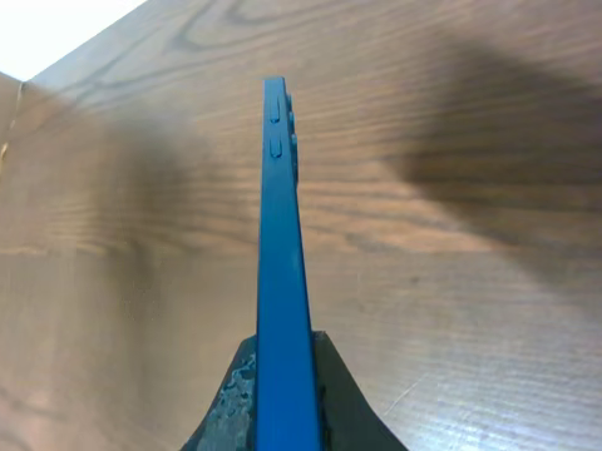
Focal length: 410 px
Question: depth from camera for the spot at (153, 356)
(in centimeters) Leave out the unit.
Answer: 36

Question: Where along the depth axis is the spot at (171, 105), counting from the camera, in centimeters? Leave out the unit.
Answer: 44

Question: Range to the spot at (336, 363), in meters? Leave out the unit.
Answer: 0.08

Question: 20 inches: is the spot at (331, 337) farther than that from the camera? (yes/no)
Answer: no

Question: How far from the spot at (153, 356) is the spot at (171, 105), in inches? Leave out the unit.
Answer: 10

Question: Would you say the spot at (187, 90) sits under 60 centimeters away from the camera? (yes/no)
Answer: yes

